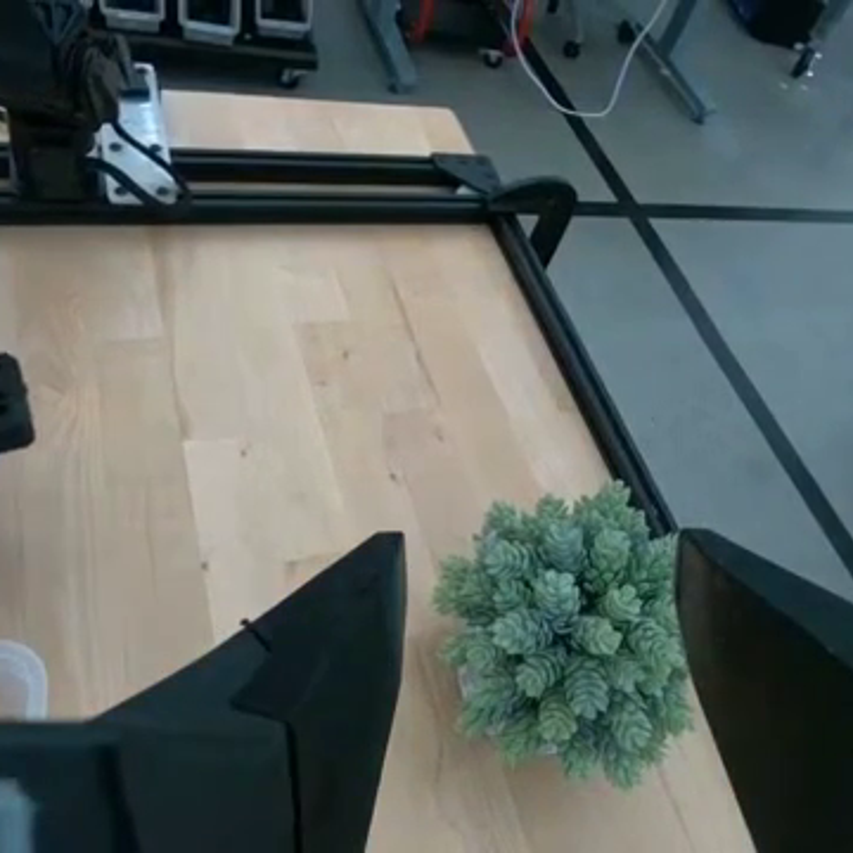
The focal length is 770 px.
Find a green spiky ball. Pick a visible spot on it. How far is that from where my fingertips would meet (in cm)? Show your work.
Where the fingertips would meet: pixel (539, 561), depth ≈ 10.9 cm
Green spiky ball: pixel (567, 629), depth ≈ 36.6 cm
Forward = object depth − fingertip depth = 36.6 − 10.9 = 25.7 cm
Right of the fingertips ≈ 3.8 cm
Down from the fingertips ≈ 7.6 cm
Total distance = √(forward² + right² + down²) = √(25.7² + 3.8² + 7.6²) = 27.1 cm
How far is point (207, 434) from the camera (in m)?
0.511
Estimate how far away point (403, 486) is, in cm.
53.0
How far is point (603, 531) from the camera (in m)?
0.386
